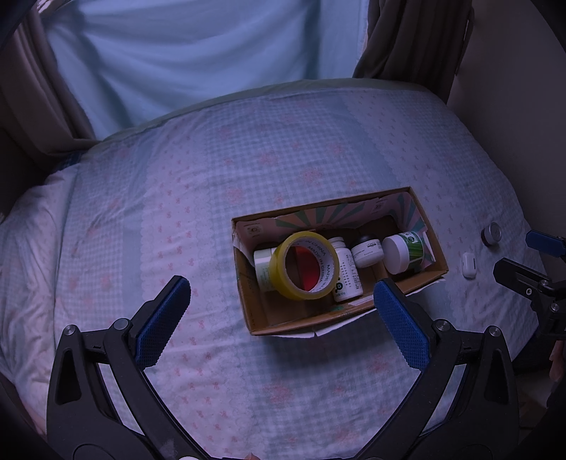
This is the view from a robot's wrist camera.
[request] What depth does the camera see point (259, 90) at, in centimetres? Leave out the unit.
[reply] 64.2
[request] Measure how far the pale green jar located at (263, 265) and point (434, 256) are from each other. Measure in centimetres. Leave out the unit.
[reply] 28.3
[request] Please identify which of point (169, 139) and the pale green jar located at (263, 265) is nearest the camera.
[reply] pale green jar located at (263, 265)
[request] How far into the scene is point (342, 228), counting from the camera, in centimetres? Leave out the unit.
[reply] 40.5
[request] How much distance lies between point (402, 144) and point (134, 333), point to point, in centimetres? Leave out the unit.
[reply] 65.6
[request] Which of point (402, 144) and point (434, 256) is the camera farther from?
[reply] point (402, 144)
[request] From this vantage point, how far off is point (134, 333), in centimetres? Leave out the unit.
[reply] 6.0
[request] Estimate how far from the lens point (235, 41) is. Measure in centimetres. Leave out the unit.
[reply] 58.1
